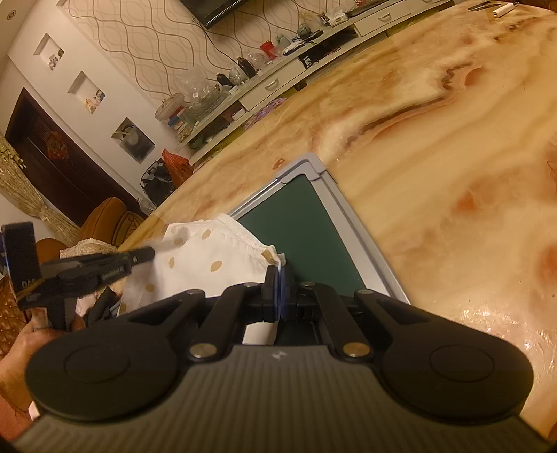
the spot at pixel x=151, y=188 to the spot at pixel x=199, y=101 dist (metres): 0.81
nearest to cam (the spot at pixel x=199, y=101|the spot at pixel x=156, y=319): spot at pixel x=156, y=319
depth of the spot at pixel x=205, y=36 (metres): 1.48
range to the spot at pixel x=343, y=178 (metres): 0.22
